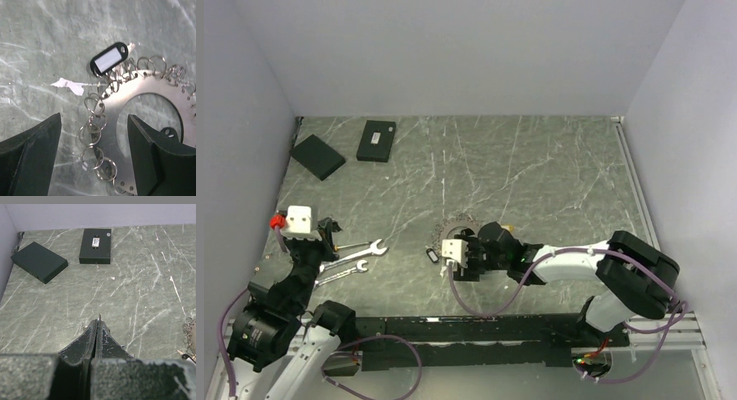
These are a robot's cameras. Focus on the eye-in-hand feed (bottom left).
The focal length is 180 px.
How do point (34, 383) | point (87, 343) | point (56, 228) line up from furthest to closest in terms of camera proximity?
point (56, 228) > point (87, 343) > point (34, 383)

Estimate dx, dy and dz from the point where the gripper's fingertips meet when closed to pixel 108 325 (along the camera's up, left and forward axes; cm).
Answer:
(-4.3, -2.5, 30.0)

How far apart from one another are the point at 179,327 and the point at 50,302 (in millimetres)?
351

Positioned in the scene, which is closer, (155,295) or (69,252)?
(155,295)

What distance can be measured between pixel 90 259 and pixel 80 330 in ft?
0.78

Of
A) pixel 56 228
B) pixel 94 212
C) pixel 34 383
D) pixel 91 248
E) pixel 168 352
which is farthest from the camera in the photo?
pixel 56 228

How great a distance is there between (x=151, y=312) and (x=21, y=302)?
361 millimetres

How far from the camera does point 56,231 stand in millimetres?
687

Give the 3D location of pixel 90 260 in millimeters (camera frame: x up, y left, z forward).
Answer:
(133, 23, 566)

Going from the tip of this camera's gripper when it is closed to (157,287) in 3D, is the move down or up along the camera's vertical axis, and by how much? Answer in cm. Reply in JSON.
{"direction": "up", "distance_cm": 6.2}

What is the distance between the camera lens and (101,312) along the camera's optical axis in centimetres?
47.3

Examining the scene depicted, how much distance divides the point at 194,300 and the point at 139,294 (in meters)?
0.15

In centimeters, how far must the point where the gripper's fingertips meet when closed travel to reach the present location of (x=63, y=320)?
33.0

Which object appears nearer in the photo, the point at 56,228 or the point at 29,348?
the point at 29,348

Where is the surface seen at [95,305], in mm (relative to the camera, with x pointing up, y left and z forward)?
(-11, 7, 486)

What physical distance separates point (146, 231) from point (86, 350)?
677 mm

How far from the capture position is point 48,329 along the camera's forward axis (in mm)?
453

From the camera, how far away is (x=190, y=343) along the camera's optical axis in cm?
41.0

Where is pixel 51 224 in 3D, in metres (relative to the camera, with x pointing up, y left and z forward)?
(0.299, 0.176, 0.688)

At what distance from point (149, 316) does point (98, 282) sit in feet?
0.59

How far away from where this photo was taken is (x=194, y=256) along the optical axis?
57.8 cm

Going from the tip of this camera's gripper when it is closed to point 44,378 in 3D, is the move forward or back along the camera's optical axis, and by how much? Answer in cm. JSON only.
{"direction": "back", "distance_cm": 11.7}

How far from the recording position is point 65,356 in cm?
7.6

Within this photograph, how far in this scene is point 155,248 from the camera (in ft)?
2.00

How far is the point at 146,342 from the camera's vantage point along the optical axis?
0.42m

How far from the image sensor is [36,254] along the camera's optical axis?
0.58 meters

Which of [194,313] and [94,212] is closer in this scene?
[194,313]
